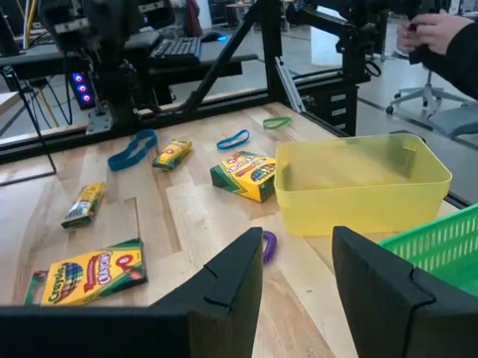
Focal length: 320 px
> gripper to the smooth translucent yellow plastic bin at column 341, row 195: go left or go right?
right
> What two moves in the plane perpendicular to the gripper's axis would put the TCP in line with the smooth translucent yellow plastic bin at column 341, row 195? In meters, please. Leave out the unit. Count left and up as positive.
(-0.063, -0.071)
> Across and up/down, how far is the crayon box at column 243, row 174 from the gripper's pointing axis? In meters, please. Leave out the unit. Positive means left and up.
(0.048, -0.091)
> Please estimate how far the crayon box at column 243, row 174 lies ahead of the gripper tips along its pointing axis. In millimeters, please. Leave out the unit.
338
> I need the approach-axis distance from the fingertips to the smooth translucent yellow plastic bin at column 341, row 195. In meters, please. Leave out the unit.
0.212
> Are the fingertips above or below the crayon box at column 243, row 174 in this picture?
below
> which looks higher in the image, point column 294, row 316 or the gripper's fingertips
the gripper's fingertips
